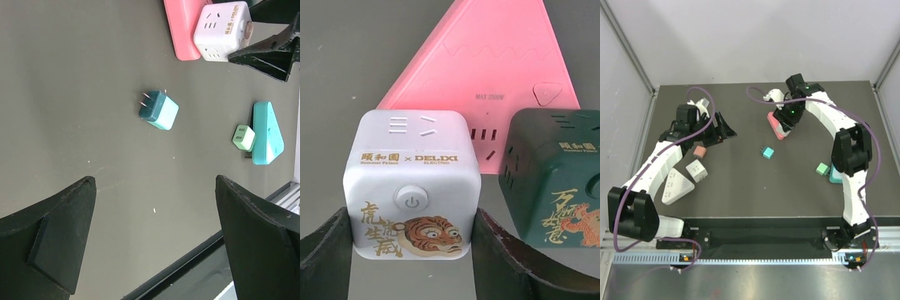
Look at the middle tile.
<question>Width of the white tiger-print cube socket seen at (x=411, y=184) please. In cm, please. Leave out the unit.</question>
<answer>5.5</answer>
